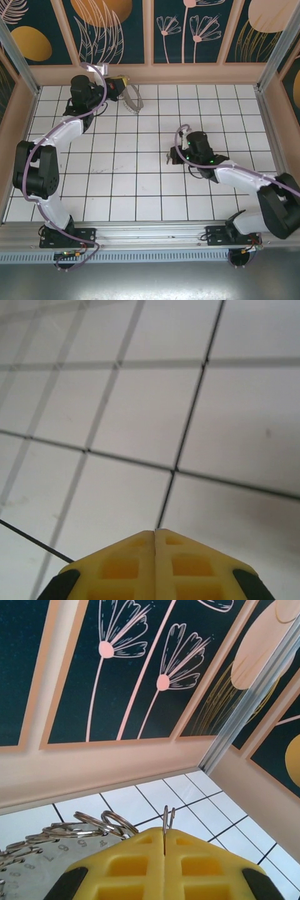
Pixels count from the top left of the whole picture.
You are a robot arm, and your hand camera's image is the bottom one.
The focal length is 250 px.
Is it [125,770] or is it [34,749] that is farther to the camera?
[125,770]

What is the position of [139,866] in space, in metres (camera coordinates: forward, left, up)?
(0.071, 0.003, -0.034)

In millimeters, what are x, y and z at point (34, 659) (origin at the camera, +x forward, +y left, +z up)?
(302, 140, 109)

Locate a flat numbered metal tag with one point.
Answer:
(23, 875)

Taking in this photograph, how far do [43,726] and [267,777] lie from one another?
64.9 cm

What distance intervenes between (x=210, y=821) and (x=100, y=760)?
310 millimetres

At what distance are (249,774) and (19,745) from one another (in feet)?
2.178

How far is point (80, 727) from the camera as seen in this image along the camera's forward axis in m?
0.418

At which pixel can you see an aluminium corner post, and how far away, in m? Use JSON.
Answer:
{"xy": [260, 687], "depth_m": 0.718}

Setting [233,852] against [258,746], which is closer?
[233,852]

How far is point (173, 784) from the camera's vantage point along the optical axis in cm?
66.9

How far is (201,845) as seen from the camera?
0.076 metres

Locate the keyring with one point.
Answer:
(169, 817)

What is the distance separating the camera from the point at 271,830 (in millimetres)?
744

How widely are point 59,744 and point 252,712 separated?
58.9 cm

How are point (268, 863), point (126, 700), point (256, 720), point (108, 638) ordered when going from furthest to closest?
point (256, 720) > point (268, 863) > point (126, 700) > point (108, 638)

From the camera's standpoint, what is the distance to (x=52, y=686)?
1.114 feet

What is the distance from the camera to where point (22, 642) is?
282 mm

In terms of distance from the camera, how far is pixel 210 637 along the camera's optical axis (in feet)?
1.550

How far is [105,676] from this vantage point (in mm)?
384
